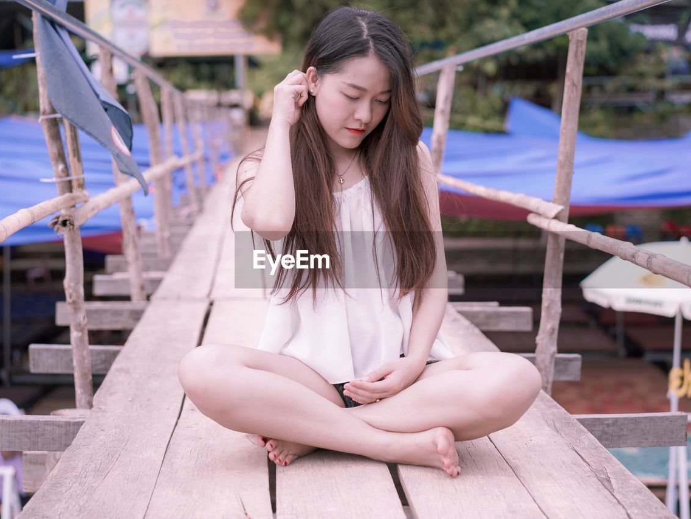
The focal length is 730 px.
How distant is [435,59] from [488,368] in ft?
27.7

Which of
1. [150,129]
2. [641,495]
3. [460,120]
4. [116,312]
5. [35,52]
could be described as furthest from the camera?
[460,120]

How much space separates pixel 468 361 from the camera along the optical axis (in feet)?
4.50

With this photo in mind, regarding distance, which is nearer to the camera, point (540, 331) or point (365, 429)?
point (365, 429)

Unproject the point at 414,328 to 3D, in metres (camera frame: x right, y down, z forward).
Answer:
(0.14, 0.14, 1.46)

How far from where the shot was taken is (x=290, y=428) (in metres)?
1.31

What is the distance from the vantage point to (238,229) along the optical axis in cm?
386

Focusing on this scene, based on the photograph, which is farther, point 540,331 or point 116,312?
point 116,312

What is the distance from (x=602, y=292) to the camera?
414 cm

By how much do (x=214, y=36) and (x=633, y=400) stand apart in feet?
24.9

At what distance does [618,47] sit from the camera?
8.83m

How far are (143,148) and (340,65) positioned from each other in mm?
5090

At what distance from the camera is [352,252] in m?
1.50

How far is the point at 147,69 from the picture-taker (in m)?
3.66

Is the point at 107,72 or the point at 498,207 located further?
the point at 498,207

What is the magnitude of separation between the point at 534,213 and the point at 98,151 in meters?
4.11

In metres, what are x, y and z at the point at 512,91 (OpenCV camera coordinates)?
(2.34, -2.35, 10.15)

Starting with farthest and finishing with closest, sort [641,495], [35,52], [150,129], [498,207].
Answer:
[498,207] → [150,129] → [35,52] → [641,495]

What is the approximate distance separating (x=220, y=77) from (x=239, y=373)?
14.0m

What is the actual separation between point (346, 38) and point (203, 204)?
4805mm

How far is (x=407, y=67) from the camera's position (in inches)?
54.3

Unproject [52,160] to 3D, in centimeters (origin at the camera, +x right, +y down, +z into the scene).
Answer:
(-78, -26, 193)

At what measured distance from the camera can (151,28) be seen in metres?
10.8
